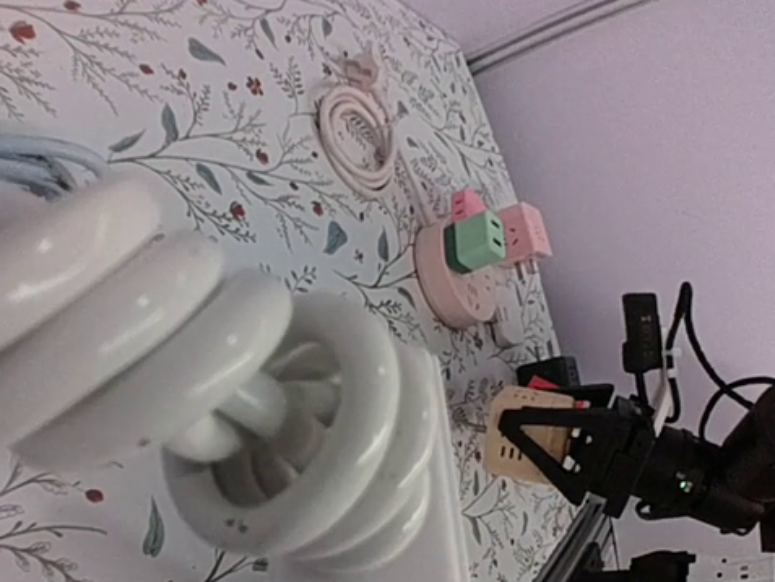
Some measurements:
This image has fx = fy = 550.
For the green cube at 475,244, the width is 5.0 cm.
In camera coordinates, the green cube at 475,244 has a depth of 43.3 cm.
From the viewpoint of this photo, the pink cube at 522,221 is 57.3 cm away.
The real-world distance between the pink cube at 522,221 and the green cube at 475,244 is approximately 17.3 cm.
